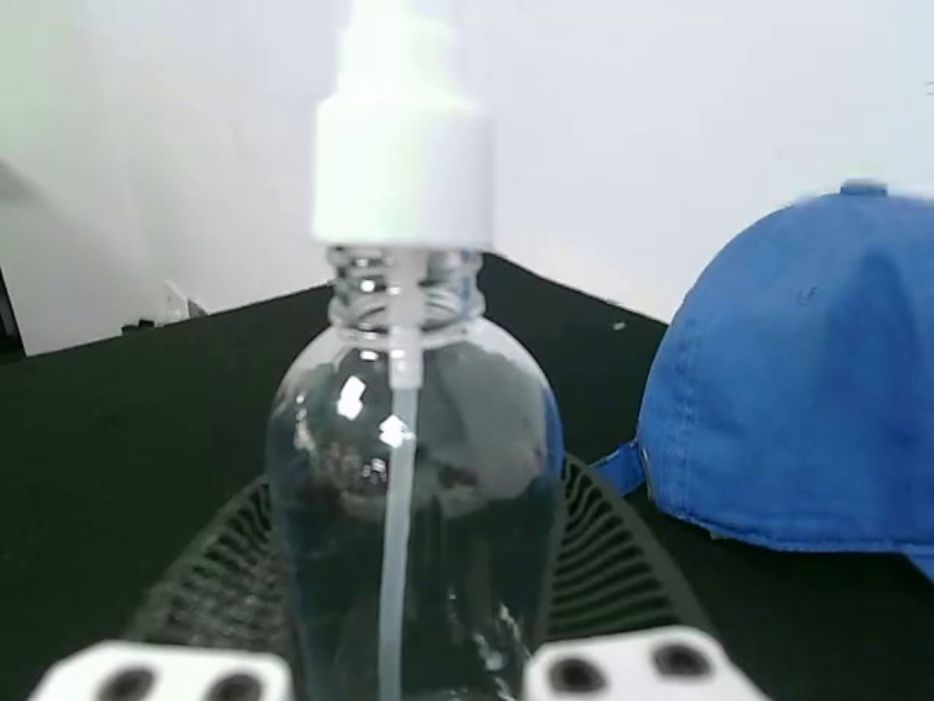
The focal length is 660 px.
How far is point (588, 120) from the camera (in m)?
0.469
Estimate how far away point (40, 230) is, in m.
1.428
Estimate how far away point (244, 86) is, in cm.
81.5
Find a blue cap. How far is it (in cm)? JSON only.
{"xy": [796, 386], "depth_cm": 20.5}
